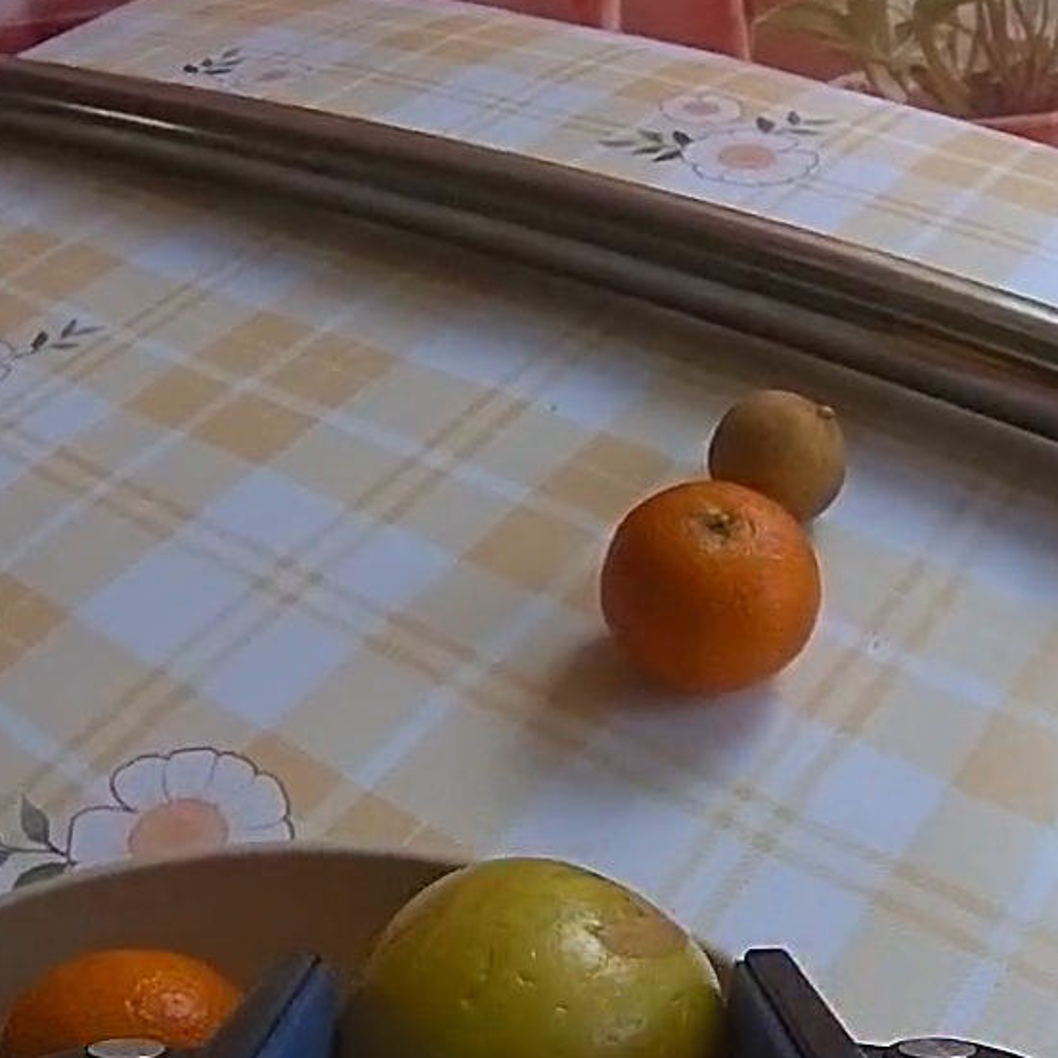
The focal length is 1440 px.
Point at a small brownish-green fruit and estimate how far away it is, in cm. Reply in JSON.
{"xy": [775, 456], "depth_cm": 26.7}
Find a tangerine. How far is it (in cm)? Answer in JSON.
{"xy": [708, 590], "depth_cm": 23.6}
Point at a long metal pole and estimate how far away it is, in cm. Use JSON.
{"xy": [791, 274], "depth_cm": 31.0}
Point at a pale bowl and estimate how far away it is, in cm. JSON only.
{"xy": [140, 905], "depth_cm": 19.6}
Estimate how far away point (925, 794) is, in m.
0.233
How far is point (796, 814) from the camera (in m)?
0.232
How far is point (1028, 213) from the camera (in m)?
0.377
